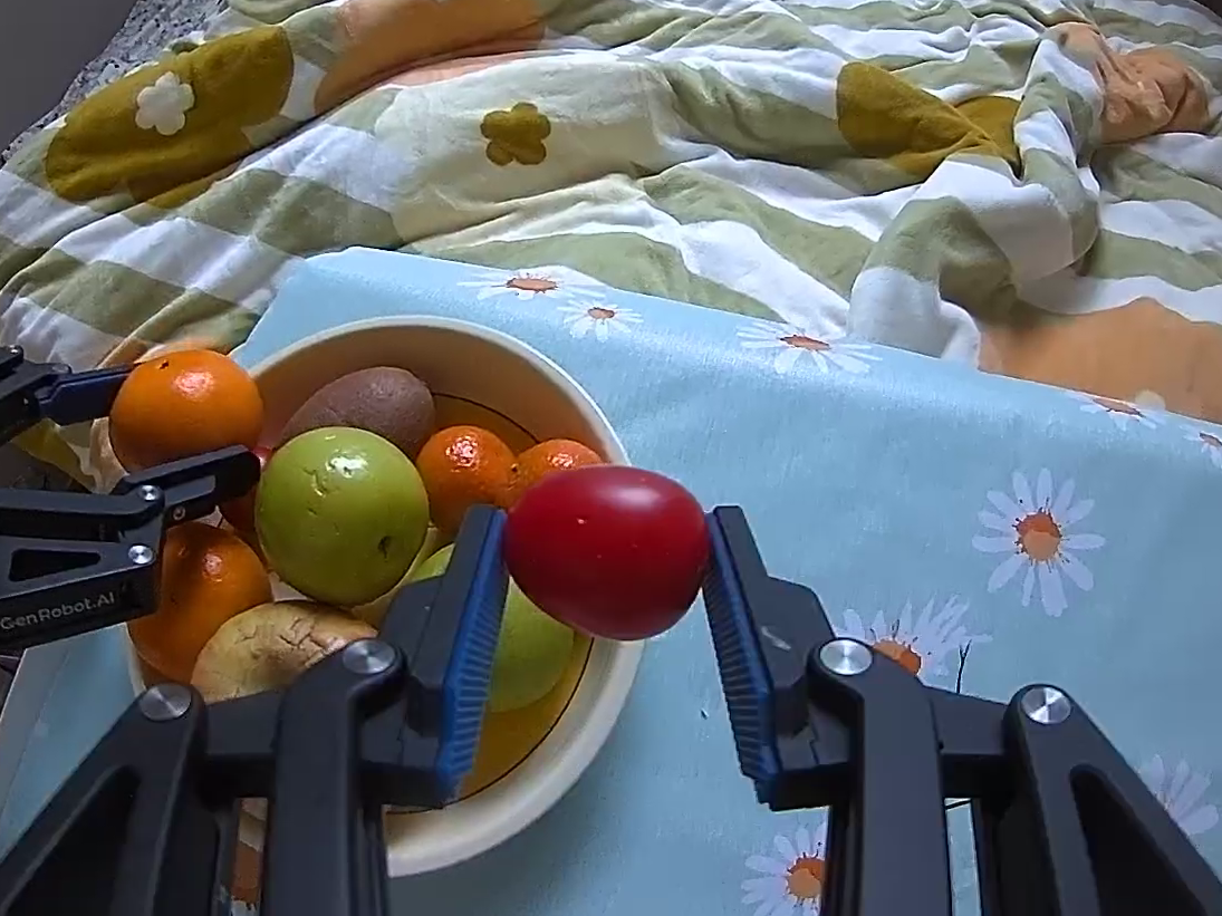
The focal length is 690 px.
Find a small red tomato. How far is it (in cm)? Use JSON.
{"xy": [606, 549], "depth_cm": 10.3}
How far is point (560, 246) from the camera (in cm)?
52.5
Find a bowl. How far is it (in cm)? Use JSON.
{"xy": [488, 377], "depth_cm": 25.1}
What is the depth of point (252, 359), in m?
0.309
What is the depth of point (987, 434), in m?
0.231
